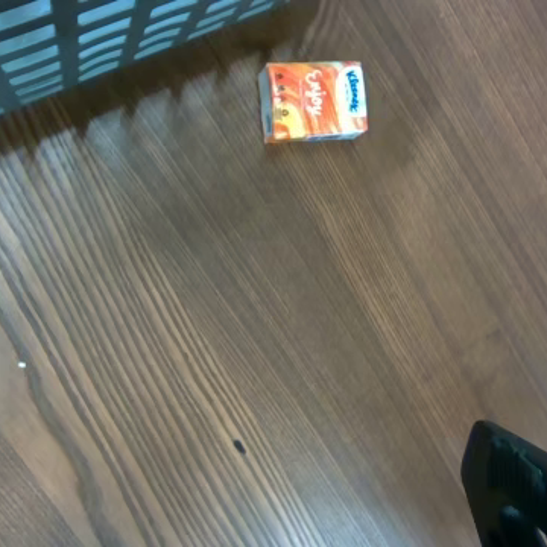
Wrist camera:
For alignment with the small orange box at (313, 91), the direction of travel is right.
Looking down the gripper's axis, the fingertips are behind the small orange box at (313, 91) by 0.30 m.
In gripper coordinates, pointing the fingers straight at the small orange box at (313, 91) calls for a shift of 0.07 m right and 0.04 m up.
